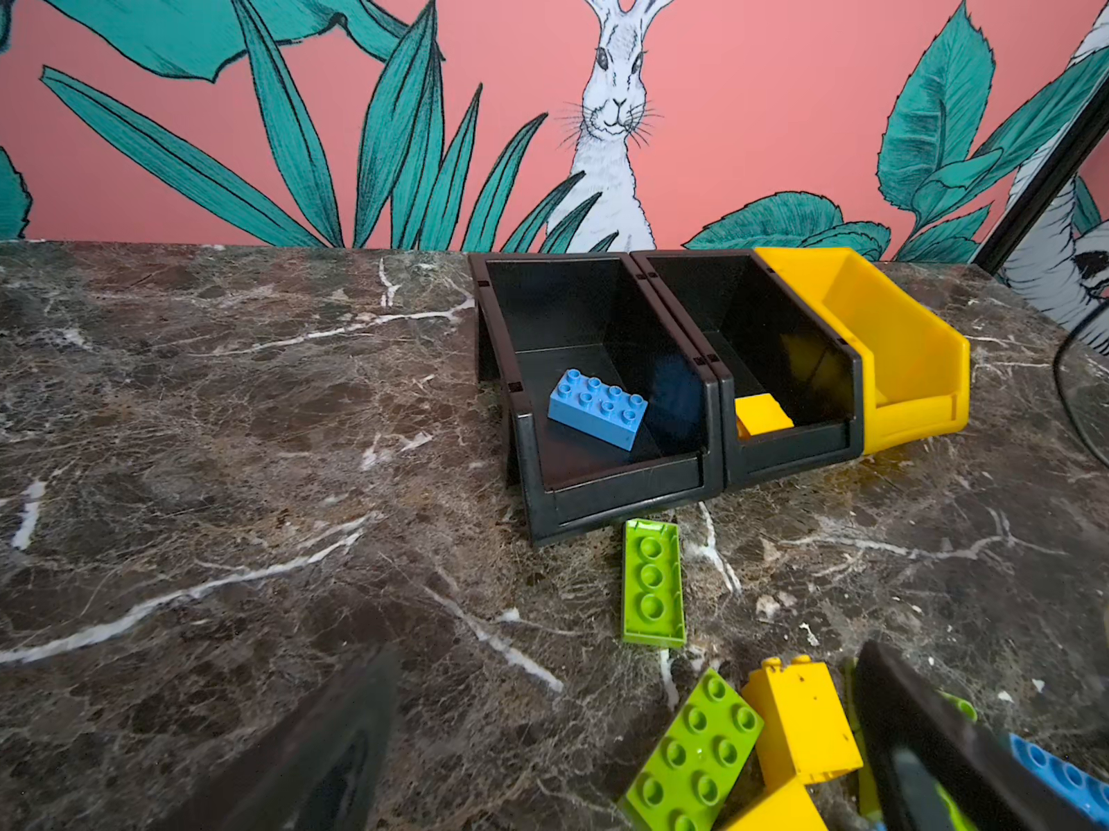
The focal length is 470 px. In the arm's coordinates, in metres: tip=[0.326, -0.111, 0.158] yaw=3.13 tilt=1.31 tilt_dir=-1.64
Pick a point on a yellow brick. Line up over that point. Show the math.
Yellow brick: pixel (806, 742)
Where the gripper would land: (547, 818)
Offset right in the image ≈ 0.104 m
Offset up in the image ≈ 0.019 m
Image right, in the arm's axes = (cos(yaw), sin(yaw)) = (cos(3.13), sin(3.13)) = (-1.000, 0.012)
Image up, in the arm's axes = (-sin(yaw), cos(yaw)) = (-0.012, -1.000)
Move = offset right · image right + offset up · image up = 0.104 · (-1.000, 0.012) + 0.019 · (-0.012, -1.000) = (-0.104, -0.018) m
New position = tip + move = (0.326, -0.111) + (-0.104, -0.018) = (0.222, -0.129) m
Distance to move = √((-0.104)² + (-0.018)²) = 0.106 m
Lined up to begin with (within 0.02 m)? 0.106 ≥ 0.02, so no
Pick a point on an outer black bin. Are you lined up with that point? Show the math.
Outer black bin: pixel (574, 309)
Where the gripper would land: (547, 818)
Offset right in the image ≈ -0.011 m (as if seen from straight overhead; perspective puts the point's pixel right of the landing spot)
Offset up in the image ≈ 0.283 m
Image right, in the arm's axes = (cos(yaw), sin(yaw)) = (cos(3.13), sin(3.13)) = (-1.000, 0.012)
Image up, in the arm's axes = (-sin(yaw), cos(yaw)) = (-0.012, -1.000)
Move = offset right · image right + offset up · image up = -0.011 · (-1.000, 0.012) + 0.283 · (-0.012, -1.000) = (0.008, -0.283) m
New position = tip + move = (0.326, -0.111) + (0.008, -0.283) = (0.334, -0.394) m
Distance to move = √(0.008² + (-0.283)²) = 0.283 m
Lined up (within 0.02 m)? 0.283 ≥ 0.02, so no
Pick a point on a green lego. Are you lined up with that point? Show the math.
Green lego: pixel (676, 794)
Where the gripper would land: (547, 818)
Offset right in the image ≈ 0.049 m
Offset up in the image ≈ 0.005 m
Image right, in the arm's axes = (cos(yaw), sin(yaw)) = (cos(3.13), sin(3.13)) = (-1.000, 0.012)
Image up, in the arm's axes = (-sin(yaw), cos(yaw)) = (-0.012, -1.000)
Move = offset right · image right + offset up · image up = 0.049 · (-1.000, 0.012) + 0.005 · (-0.012, -1.000) = (-0.049, -0.004) m
New position = tip + move = (0.326, -0.111) + (-0.049, -0.004) = (0.277, -0.115) m
Distance to move = √((-0.049)² + (-0.004)²) = 0.049 m
Lined up (within 0.02 m)? 0.049 ≥ 0.02, so no
